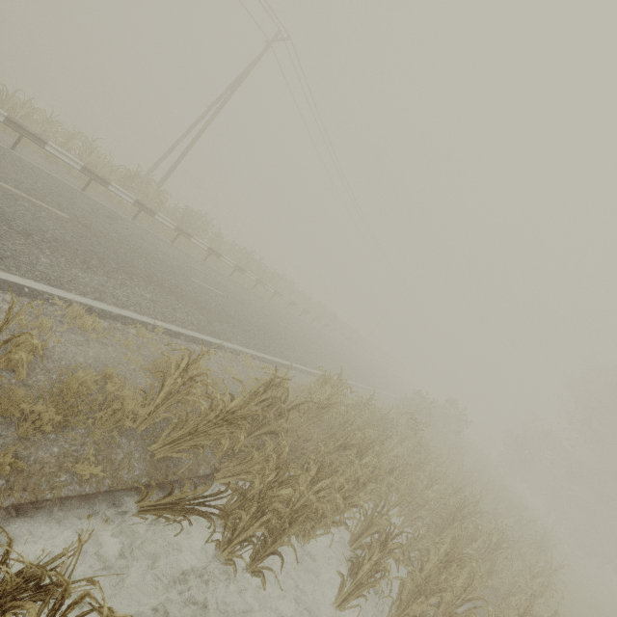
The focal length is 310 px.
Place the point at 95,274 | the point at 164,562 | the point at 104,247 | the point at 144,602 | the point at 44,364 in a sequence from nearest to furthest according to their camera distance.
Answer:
the point at 144,602 → the point at 164,562 → the point at 44,364 → the point at 95,274 → the point at 104,247

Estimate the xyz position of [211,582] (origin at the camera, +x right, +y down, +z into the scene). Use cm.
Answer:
(-130, 368, 414)

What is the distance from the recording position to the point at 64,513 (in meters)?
3.38

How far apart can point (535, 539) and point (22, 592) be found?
57.7 feet

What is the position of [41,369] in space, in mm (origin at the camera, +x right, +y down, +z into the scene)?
(-3662, 841, 4238)

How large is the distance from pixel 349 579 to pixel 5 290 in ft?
25.1

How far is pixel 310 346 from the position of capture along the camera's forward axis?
17391 millimetres

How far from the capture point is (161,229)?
50.5ft

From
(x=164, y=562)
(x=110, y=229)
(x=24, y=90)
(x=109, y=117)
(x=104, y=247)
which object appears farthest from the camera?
(x=109, y=117)

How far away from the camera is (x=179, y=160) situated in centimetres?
1809

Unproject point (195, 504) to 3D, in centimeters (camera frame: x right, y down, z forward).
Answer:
(-130, 224, 353)

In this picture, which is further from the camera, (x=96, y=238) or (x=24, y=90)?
(x=24, y=90)

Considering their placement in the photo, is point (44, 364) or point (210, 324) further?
point (210, 324)

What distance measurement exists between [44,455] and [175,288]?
6584mm

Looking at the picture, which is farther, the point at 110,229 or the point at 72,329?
the point at 110,229

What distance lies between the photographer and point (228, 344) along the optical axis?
9258mm

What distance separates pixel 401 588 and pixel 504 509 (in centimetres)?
1107

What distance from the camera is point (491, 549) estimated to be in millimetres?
8234

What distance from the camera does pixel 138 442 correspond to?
4453 millimetres

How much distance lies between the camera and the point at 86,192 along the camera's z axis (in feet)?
38.3

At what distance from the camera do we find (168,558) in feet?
13.2
